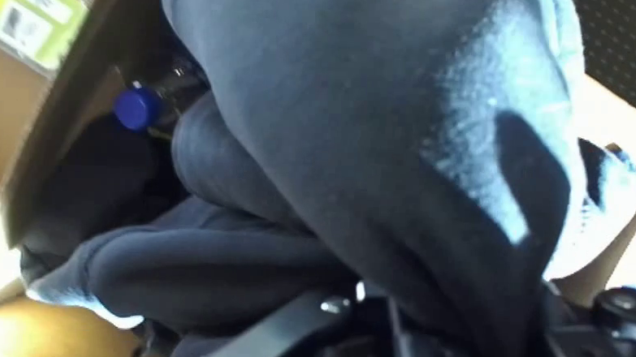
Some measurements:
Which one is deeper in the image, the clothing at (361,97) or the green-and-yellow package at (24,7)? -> green-and-yellow package
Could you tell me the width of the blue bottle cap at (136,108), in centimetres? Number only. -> 3.3
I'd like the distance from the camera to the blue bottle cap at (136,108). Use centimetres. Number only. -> 44.8
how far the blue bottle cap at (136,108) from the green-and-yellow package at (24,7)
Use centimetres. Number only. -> 26.7
